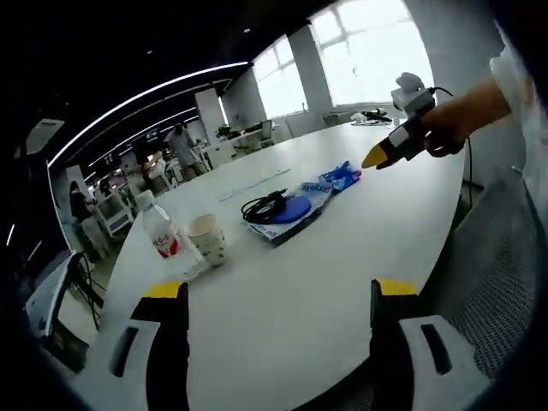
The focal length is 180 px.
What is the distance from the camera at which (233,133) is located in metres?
3.474

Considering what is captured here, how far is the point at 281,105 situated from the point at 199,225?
430.4 cm

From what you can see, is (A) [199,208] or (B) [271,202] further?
(A) [199,208]

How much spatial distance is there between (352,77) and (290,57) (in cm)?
159.0

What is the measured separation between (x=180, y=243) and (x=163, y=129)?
243.02 inches

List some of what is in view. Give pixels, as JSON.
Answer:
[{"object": "grey mesh office chair", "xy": [505, 274]}]

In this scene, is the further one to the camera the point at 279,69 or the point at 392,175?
the point at 279,69

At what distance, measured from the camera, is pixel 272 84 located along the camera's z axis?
3715 mm

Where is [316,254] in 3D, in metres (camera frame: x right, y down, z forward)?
(0.059, 0.081, 0.279)

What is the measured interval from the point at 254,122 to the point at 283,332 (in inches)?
224.28

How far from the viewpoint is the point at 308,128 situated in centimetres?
349.8

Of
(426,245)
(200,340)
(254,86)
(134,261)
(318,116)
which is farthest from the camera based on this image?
(254,86)

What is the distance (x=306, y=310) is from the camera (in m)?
0.197

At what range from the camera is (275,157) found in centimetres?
93.0

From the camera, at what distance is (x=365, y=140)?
819mm

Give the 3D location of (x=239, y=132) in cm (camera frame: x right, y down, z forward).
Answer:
(-84.7, -151.6, 354.7)

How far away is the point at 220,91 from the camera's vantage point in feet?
18.096

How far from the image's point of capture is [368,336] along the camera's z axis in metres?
0.140
